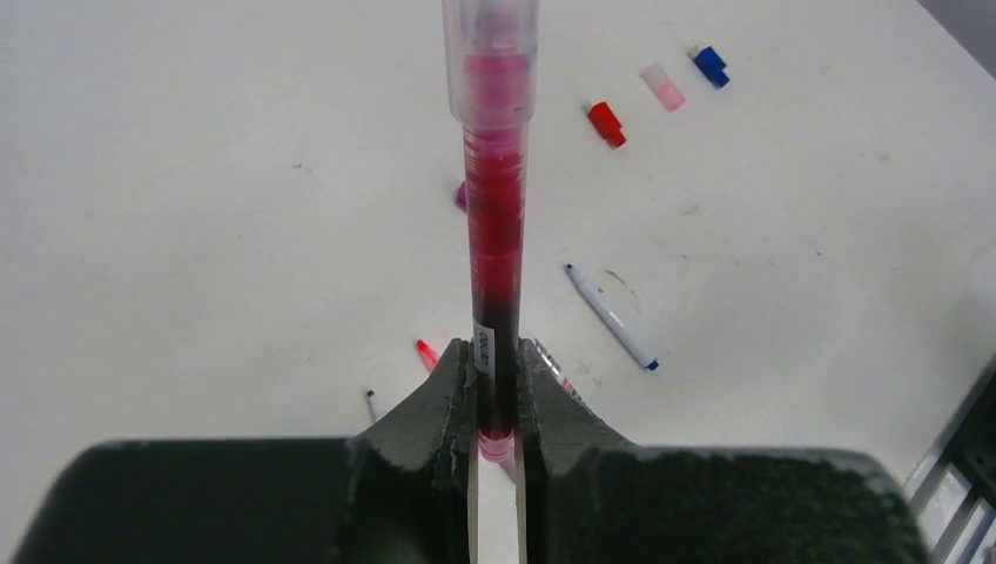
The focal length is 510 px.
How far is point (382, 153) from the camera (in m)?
0.33
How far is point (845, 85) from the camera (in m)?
0.46
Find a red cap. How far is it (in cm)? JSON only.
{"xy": [606, 123], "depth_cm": 37.1}
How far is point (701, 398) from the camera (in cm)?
33.1
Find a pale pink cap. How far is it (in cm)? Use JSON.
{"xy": [654, 76], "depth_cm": 40.1}
